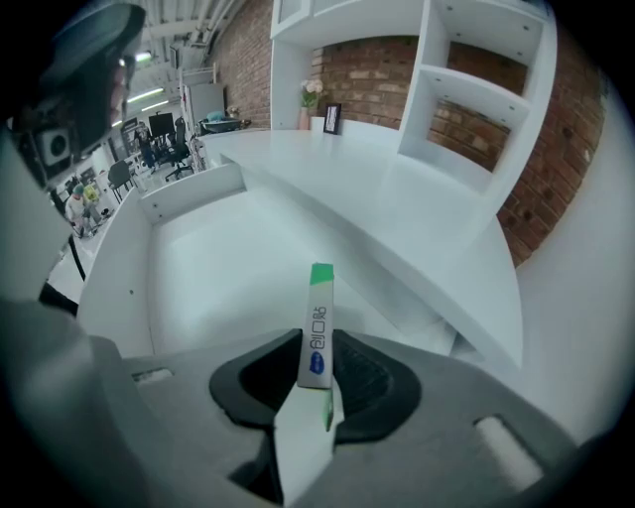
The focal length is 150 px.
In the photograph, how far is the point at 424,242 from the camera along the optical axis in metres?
0.097

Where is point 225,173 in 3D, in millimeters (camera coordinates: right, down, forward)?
(-251, -218, 340)

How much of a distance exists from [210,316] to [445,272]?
0.764ft

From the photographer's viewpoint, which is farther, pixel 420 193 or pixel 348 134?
pixel 348 134

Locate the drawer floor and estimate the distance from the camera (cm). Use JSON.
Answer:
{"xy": [219, 259], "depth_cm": 21.1}

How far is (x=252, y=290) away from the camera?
7.16 inches

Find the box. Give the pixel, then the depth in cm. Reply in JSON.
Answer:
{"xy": [317, 323], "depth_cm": 10.8}

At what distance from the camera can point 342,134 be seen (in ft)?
2.166

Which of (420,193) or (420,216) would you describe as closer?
(420,216)

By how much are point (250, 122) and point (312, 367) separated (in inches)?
87.21

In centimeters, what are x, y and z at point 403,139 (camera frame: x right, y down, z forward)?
(22.8, -30.9, 31.7)

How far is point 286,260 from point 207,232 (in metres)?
0.178

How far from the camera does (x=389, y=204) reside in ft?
0.427

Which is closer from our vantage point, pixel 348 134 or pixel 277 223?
pixel 277 223

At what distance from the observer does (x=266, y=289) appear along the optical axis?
0.185 metres

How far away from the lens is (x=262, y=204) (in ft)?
1.069

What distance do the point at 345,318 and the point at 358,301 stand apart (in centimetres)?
3.0

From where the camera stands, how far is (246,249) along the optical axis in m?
0.230

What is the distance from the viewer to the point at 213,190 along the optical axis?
0.342 metres
